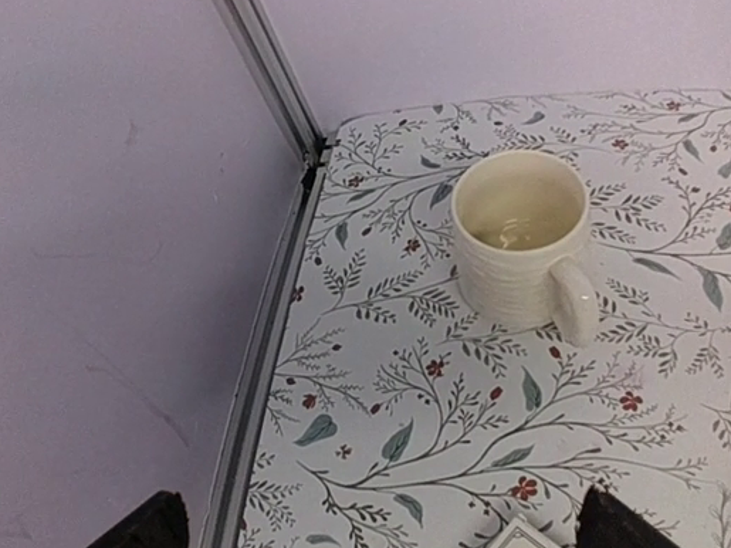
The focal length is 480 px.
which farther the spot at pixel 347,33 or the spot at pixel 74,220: The spot at pixel 347,33.
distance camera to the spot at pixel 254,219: 0.47m.
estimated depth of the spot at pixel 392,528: 0.28m.
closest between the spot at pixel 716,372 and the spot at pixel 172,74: The spot at pixel 716,372.
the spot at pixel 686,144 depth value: 0.38m.
